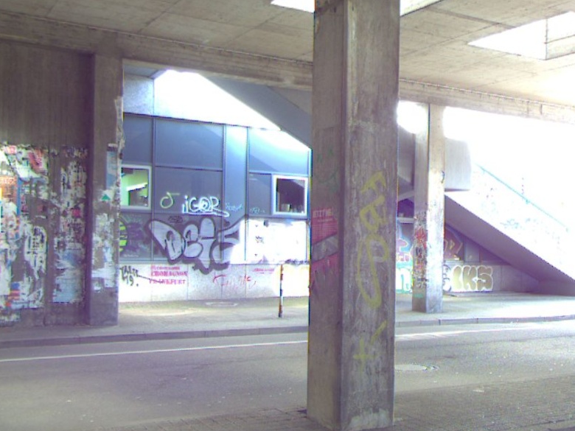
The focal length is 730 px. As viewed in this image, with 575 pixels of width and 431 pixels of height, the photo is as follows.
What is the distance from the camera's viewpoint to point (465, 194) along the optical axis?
61.0 feet

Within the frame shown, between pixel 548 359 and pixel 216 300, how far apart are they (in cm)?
901

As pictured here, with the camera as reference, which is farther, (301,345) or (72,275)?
(72,275)

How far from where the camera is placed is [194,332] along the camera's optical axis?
461 inches

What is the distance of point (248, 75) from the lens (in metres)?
14.2

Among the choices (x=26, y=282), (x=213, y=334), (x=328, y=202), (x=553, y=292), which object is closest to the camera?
(x=328, y=202)

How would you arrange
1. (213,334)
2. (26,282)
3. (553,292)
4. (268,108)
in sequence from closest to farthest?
(213,334) < (26,282) < (268,108) < (553,292)

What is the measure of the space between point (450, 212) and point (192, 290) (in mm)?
7409

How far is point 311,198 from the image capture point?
5535mm

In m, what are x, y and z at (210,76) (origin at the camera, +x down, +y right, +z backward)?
(-2.84, -1.61, -15.76)

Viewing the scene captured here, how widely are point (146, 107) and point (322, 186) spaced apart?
11964mm

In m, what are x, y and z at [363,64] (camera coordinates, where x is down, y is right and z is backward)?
(-1.05, 0.56, -5.29)

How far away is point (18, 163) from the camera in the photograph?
40.0 feet

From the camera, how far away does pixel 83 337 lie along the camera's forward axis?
11208mm

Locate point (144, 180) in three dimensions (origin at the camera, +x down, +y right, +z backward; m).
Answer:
(-0.76, -3.17, -16.67)

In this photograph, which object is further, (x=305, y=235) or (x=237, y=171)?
(x=237, y=171)

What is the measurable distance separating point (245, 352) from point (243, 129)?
914cm

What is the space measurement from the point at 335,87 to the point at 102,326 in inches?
304

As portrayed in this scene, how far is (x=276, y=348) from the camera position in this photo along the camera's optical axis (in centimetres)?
986

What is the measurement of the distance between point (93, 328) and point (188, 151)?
6.52 meters

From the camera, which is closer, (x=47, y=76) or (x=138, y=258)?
(x=47, y=76)

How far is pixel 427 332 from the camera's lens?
11.8m

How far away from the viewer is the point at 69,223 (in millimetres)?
12576
